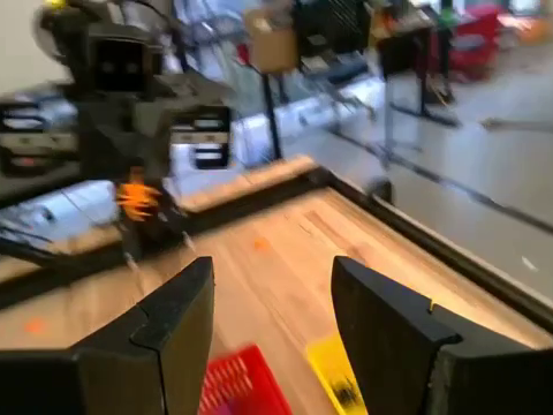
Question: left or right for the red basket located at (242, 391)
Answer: left

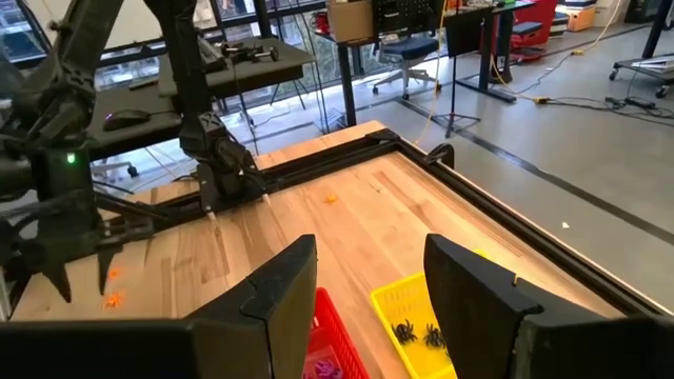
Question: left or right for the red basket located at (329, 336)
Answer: left

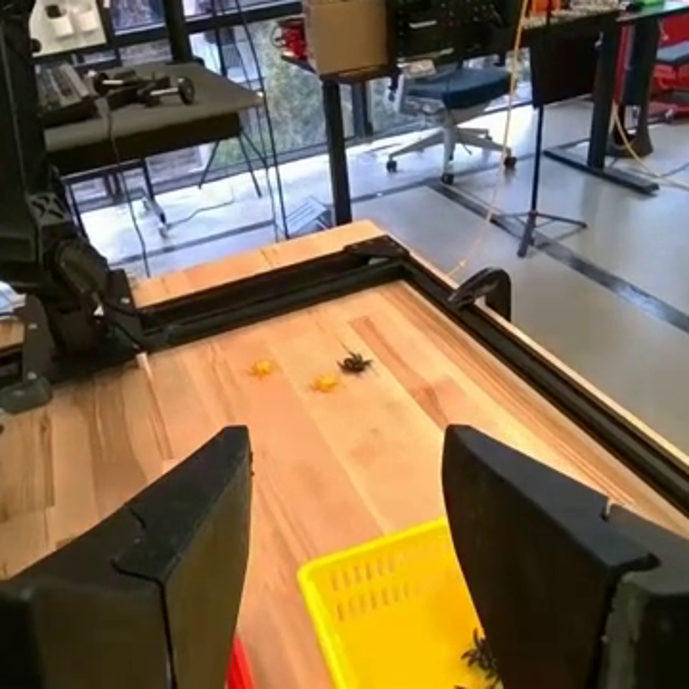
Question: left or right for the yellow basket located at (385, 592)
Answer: right

